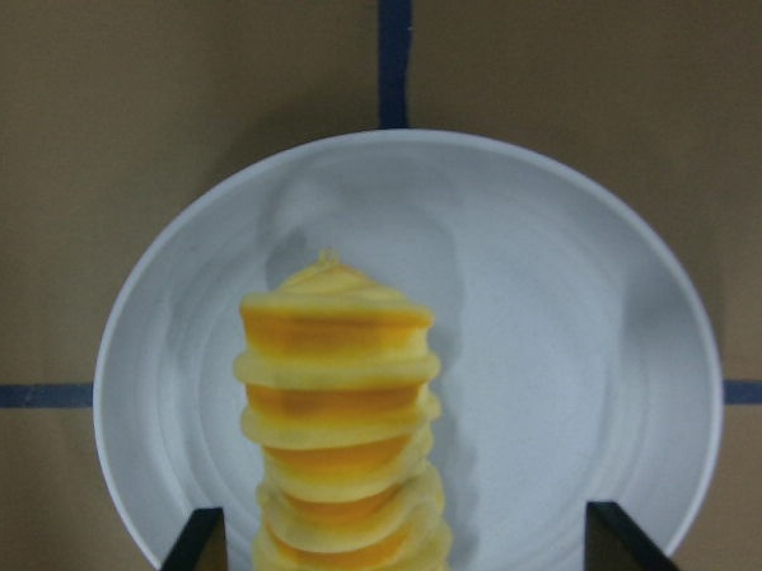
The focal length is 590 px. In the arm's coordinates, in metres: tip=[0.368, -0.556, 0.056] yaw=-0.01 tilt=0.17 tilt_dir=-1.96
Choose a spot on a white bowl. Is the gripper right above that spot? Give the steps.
White bowl: pixel (579, 388)
Where the gripper would land: (400, 484)
Error right in the picture ≈ 0.063 m
Error up in the picture ≈ 0.013 m
Picture right, in the arm's axes = (cos(yaw), sin(yaw)) = (cos(-0.01), sin(-0.01)) = (1.000, -0.010)
Picture up, in the arm's axes = (-sin(yaw), cos(yaw)) = (0.010, 1.000)
Move = error right * picture right + error up * picture up = 0.063 * (1.000, -0.010) + 0.013 * (0.010, 1.000) = (0.063, 0.012) m
Goal = tip + move = (0.368, -0.556) + (0.063, 0.012) = (0.431, -0.544) m
Length of the move = sqrt(0.063^2 + 0.012^2) = 0.064 m
Lined up (within 0.02 m)? 0.064 >= 0.02, so no
